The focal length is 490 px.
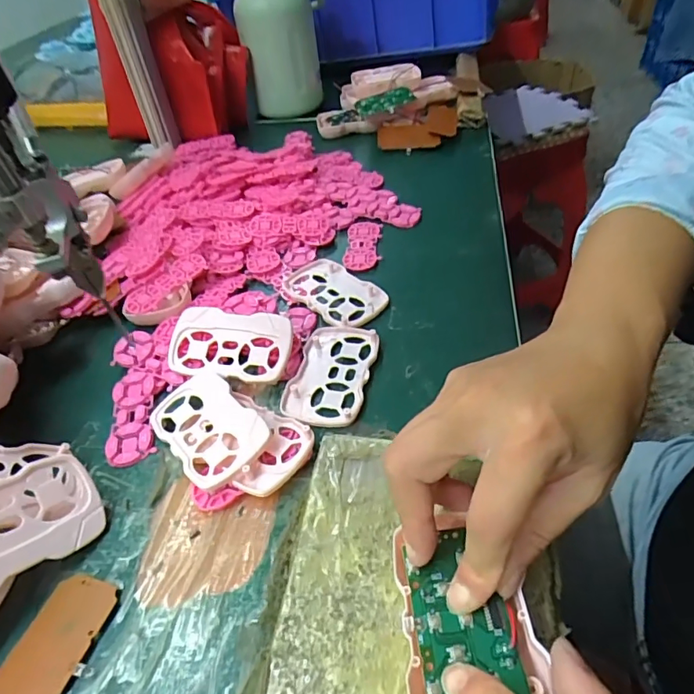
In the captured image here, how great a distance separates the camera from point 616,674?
36.9 centimetres

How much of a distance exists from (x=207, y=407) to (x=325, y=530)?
125 mm

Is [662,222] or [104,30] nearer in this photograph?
[662,222]

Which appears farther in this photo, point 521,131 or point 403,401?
point 521,131

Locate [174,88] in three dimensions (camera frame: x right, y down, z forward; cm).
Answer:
(-21.0, -31.4, 60.0)

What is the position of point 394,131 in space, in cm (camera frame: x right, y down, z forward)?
(5.8, -26.4, 60.6)

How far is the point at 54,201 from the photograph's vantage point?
21.2 cm

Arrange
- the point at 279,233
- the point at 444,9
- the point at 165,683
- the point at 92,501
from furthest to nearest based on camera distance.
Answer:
the point at 444,9 > the point at 279,233 > the point at 92,501 > the point at 165,683

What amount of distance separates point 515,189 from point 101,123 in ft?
2.897

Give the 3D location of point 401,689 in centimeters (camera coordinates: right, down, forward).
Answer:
(2.2, 13.8, 19.9)

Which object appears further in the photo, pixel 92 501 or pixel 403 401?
pixel 403 401

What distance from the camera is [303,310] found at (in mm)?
404

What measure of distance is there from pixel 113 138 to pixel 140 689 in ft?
2.187

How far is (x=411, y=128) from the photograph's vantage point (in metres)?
0.611

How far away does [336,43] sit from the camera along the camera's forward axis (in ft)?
2.490

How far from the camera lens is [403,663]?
0.205 m

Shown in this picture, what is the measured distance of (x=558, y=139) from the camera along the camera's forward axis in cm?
115.6

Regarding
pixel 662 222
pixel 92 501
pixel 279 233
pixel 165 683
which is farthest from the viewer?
pixel 279 233

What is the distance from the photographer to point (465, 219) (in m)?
0.491

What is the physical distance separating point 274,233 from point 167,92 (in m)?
0.281

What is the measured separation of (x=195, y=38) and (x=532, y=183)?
2.836 ft

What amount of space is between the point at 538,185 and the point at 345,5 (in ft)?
2.149

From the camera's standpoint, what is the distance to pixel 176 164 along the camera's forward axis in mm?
589
